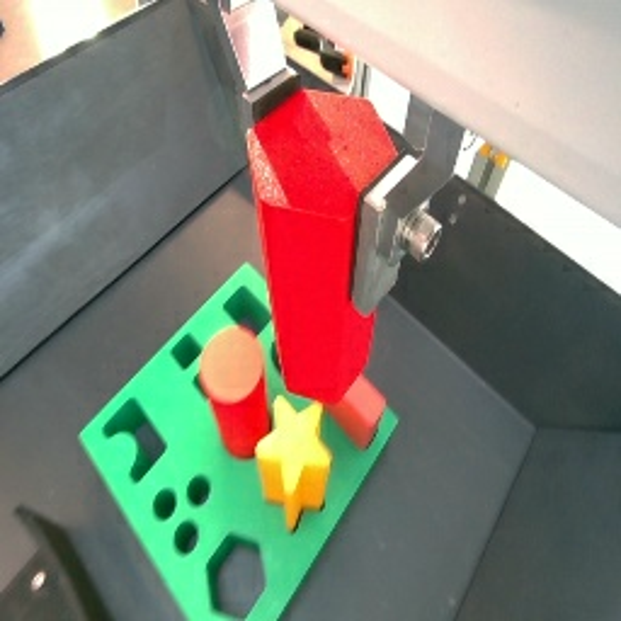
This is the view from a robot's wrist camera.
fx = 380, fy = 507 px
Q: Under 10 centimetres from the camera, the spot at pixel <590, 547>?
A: no
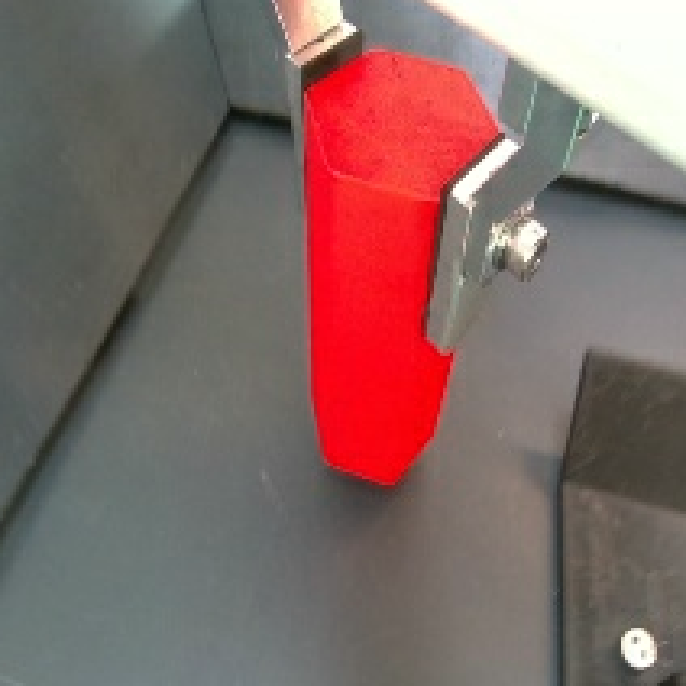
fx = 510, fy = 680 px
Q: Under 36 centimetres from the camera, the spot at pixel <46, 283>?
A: yes
